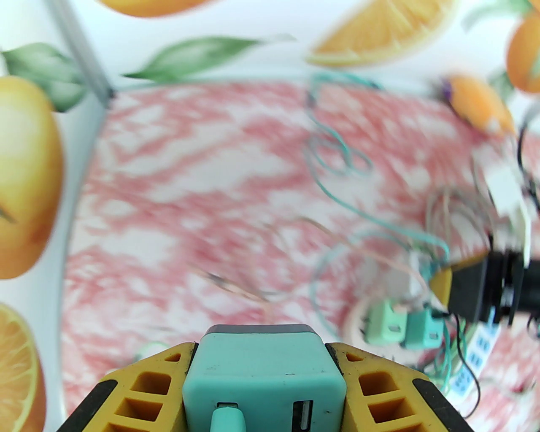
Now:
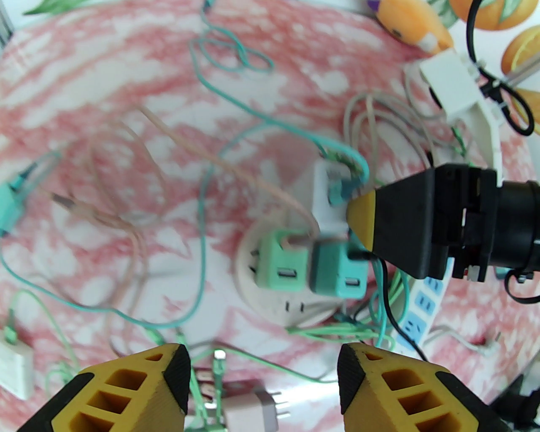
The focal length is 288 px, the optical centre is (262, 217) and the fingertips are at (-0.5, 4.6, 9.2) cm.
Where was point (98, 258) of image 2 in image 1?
[232, 322]
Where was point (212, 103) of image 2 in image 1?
[326, 202]
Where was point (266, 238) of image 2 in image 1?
[377, 305]
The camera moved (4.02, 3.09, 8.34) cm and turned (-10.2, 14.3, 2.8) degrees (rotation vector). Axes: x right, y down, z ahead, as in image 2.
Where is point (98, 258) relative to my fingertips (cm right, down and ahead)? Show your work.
Same point in image 1: (232, 322)
Lens distortion: too large to triangulate
Estimated depth ~ 22.1 cm
Right of the camera ~ -14.6 cm
Down from the camera ~ 3.7 cm
From the fingertips = (right, down, depth) - fingertips = (-14.6, 3.7, 22.1) - (-0.5, 4.6, 9.2) = (-14.1, -0.9, 12.9) cm
Between the fingers? no
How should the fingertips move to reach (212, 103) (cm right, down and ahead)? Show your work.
Same point in image 1: (326, 202)
Lens distortion: too large to triangulate
Estimated depth ~ 27.1 cm
Right of the camera ~ -5.0 cm
Down from the camera ~ -11.6 cm
From the fingertips = (right, down, depth) - fingertips = (-5.0, -11.6, 27.1) - (-0.5, 4.6, 9.2) = (-4.5, -16.2, 17.9) cm
Between the fingers? no
